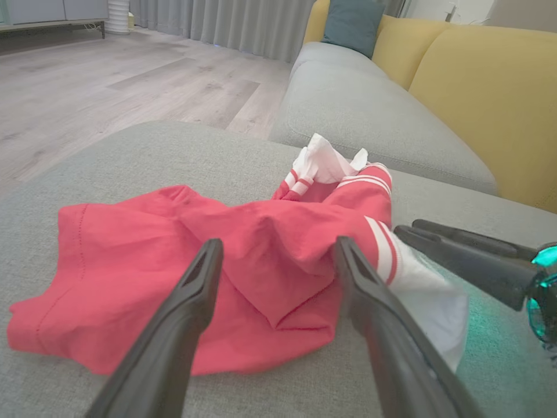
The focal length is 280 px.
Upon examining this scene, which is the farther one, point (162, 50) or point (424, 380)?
point (162, 50)

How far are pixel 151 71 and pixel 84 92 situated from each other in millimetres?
657

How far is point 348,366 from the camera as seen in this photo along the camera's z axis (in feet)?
0.610

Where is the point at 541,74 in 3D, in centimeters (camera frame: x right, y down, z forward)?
(64.9, -33.4, 68.2)

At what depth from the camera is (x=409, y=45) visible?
1.627 metres

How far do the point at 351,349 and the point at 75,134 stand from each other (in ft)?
4.185

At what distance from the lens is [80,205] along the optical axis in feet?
0.705

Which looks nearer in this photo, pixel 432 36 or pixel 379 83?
pixel 379 83

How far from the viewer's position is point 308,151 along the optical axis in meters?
0.268

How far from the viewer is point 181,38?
11.096 ft

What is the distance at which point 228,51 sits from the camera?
323.2 centimetres

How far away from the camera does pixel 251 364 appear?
16.6cm

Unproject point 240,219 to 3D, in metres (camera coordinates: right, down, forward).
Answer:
(-0.023, 0.006, 0.174)

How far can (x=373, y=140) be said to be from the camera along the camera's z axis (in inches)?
25.82

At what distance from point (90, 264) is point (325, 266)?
161 millimetres

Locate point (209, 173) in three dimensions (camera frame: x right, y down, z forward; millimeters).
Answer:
(-82, -42, 338)

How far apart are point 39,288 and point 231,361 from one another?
0.145 meters

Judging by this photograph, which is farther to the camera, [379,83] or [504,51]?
[379,83]

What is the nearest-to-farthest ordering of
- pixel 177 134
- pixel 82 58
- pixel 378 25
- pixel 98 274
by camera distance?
pixel 98 274, pixel 177 134, pixel 82 58, pixel 378 25

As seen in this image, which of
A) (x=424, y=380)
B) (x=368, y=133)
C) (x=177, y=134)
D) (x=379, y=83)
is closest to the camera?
(x=424, y=380)

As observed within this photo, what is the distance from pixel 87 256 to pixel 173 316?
0.164m

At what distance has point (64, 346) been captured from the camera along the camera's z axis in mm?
148

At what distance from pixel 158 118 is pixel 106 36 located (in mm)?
1995
